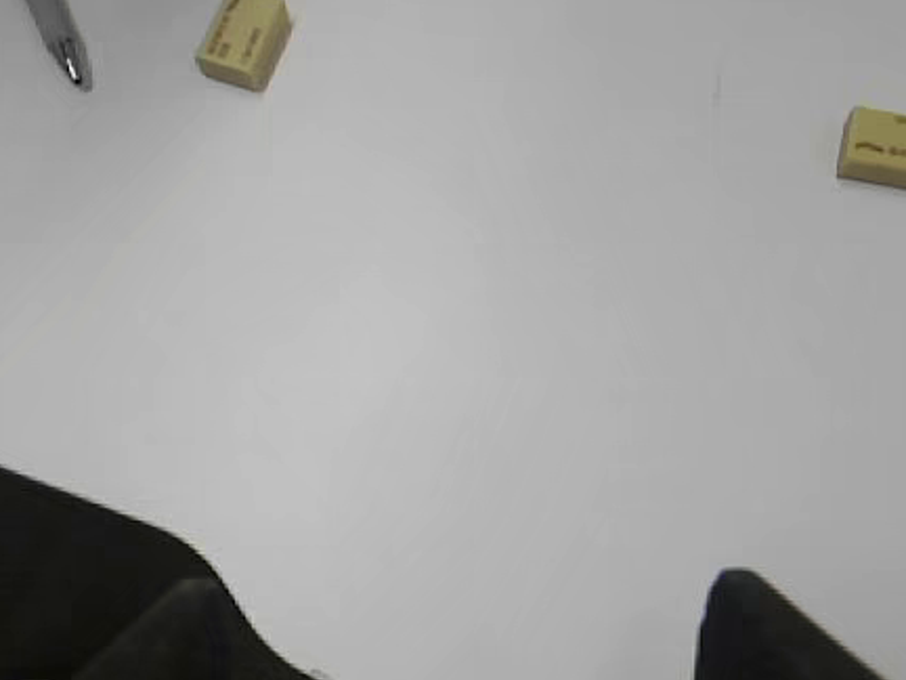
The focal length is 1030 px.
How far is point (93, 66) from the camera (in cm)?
36.9
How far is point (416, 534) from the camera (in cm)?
31.8
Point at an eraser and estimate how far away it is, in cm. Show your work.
Pixel: (890, 147)
Endpoints: (888, 183), (900, 115)
Apparent span = √((900 - 888)² + (183 - 115)²) = 69 px
Physical span ≈ 2.2 cm
Depth = focal length · physical span / apparent span = 1030 · 2.2 / 69 = 32.8 cm
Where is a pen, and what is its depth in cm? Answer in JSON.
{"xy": [57, 15], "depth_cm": 36.6}
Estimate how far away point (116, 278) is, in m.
0.345
